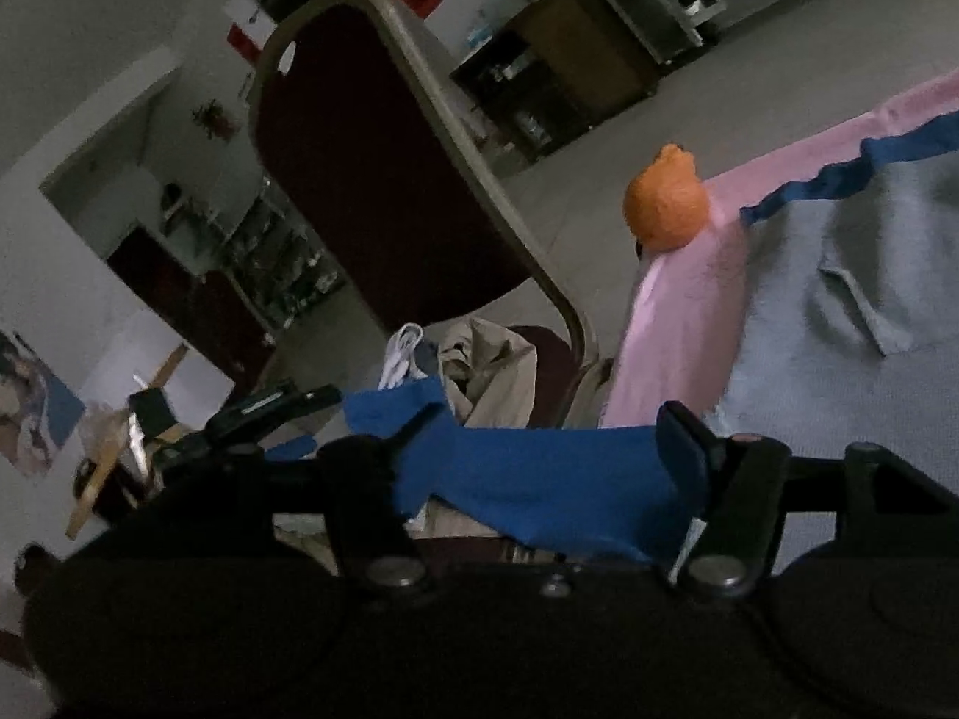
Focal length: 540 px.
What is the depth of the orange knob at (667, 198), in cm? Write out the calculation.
Actual span ≈ 9.4 cm
Endpoints: (624, 215), (703, 185)
Span in the image = √((703 - 624)² + (215 - 185)²) = 85 px
Depth = focal length · actual span / span in the image = 540 · 9.4 / 85 = 59.7 cm
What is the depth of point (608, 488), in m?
0.39
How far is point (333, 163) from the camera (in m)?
0.66
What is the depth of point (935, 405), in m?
0.27
